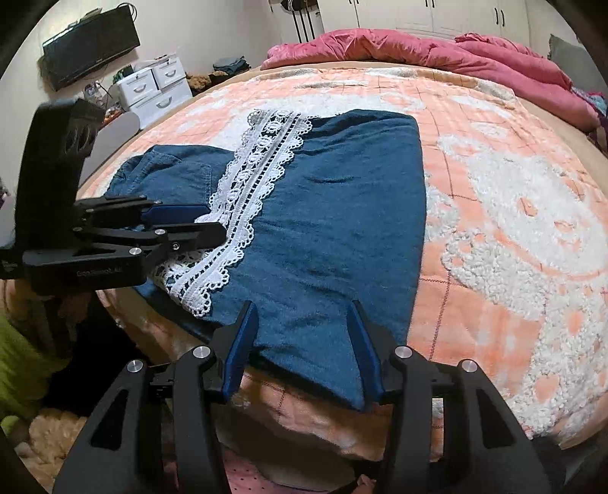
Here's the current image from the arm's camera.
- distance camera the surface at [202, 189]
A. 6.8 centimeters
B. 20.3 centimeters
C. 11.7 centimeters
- B
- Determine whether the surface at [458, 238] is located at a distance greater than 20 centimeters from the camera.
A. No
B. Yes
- A
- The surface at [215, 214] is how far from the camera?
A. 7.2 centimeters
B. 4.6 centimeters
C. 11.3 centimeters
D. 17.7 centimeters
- D
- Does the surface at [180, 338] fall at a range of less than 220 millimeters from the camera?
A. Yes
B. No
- A
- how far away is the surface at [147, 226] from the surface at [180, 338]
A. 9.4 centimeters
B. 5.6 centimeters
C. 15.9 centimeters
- A
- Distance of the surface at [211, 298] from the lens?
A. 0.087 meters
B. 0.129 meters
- B
